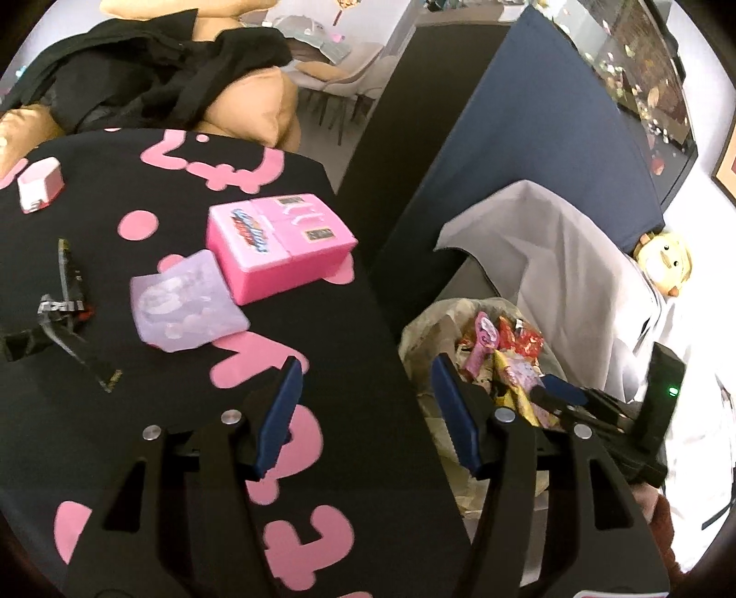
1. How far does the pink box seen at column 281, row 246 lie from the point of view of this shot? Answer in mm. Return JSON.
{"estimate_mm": 197}
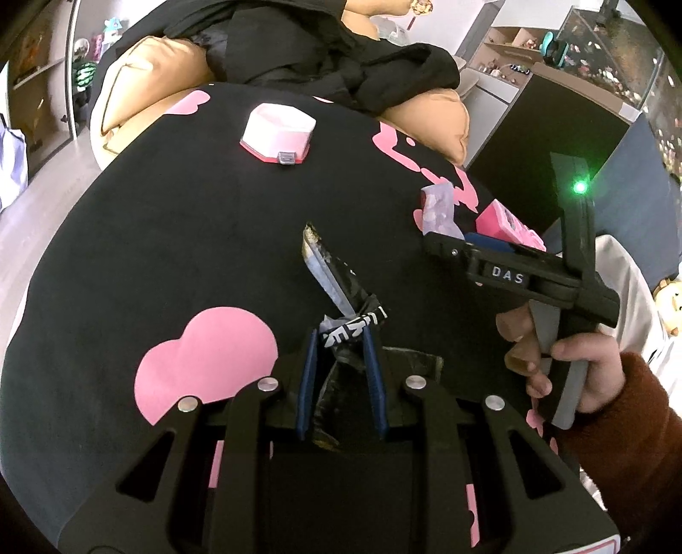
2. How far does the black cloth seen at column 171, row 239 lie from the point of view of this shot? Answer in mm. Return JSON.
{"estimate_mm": 131}
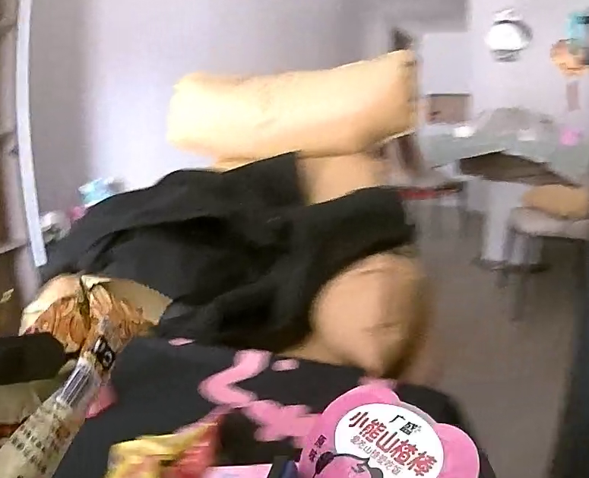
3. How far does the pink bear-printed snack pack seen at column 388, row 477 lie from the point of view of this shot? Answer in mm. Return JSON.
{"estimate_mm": 98}
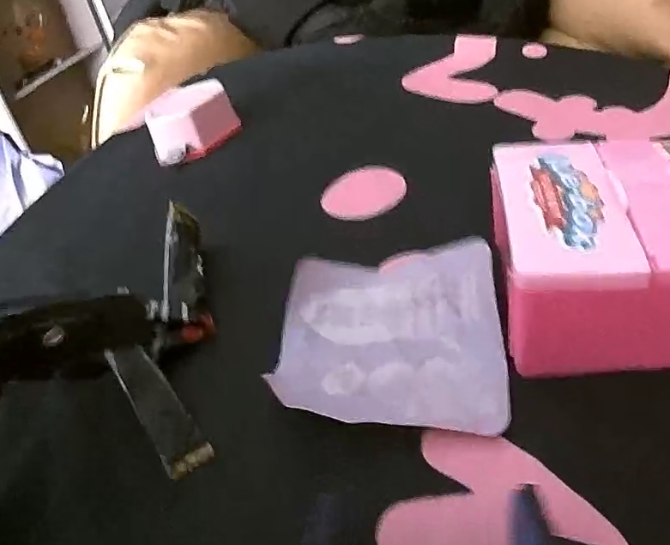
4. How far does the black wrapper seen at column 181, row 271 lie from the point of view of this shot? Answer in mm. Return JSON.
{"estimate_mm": 220}
